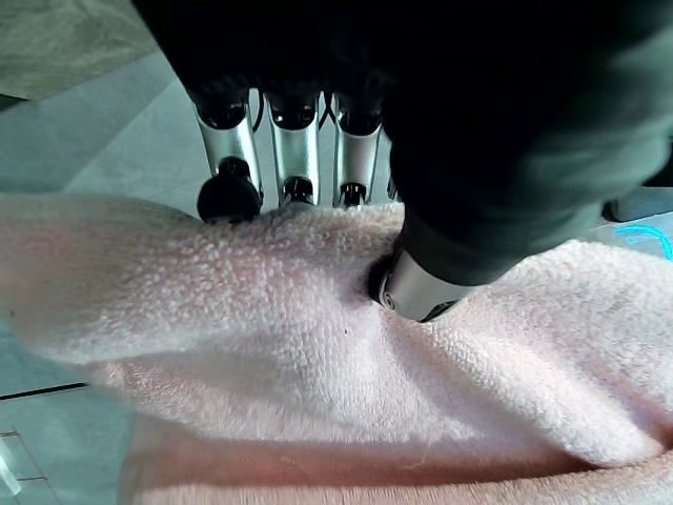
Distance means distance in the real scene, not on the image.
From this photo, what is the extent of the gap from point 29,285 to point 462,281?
0.183 meters

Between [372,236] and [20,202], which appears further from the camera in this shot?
[20,202]

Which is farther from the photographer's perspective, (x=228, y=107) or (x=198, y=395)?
(x=198, y=395)

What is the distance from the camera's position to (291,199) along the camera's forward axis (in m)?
0.141

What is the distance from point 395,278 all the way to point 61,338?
148 mm

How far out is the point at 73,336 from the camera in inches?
5.58

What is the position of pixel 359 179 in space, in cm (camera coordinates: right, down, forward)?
(0.7, -3.8, 13.6)

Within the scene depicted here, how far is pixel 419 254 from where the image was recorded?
0.080 metres

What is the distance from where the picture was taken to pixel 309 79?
7.0cm

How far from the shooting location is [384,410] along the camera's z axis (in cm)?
13.5

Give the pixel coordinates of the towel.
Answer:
(317, 359)

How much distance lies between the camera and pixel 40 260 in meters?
0.147

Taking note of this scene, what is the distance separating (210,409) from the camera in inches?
6.03

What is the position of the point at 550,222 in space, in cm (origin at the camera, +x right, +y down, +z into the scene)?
(3.6, -0.8, 5.7)

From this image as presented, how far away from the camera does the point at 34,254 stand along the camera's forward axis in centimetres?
14.8

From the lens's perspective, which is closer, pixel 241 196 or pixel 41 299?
pixel 241 196

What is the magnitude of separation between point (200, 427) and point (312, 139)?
0.472 feet

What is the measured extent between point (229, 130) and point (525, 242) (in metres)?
0.103
